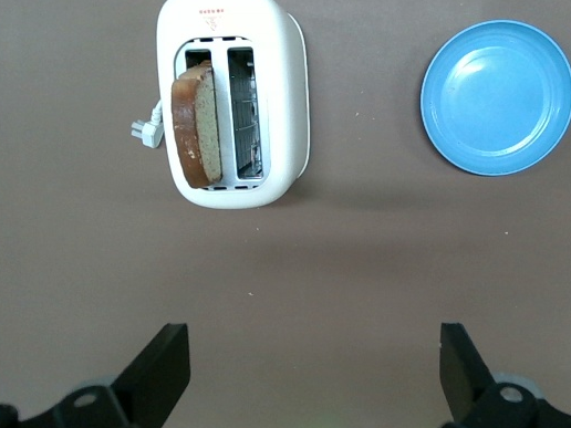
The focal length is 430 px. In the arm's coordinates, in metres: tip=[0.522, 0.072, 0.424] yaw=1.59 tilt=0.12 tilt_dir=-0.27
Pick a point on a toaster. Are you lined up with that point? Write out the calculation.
Toaster: pixel (231, 106)
Going straight down, the gripper lands at: (346, 151)
Gap right in the picture: about -0.109 m
Gap up in the picture: about 0.072 m
Picture right, in the arm's axes = (cos(yaw), sin(yaw)) = (cos(1.59), sin(1.59)) = (-0.019, 1.000)
Picture up, in the arm's axes = (-sin(yaw), cos(yaw)) = (-1.000, -0.019)
Move = gap right * picture right + gap up * picture up = -0.109 * (-0.019, 1.000) + 0.072 * (-1.000, -0.019) = (-0.070, -0.110) m
New position = tip + move = (0.522, 0.072) + (-0.070, -0.110) = (0.452, -0.038) m
Length of the move = sqrt((-0.070)^2 + (-0.110)^2) = 0.130 m
Lined up (within 0.02 m)? 0.130 >= 0.02, so no
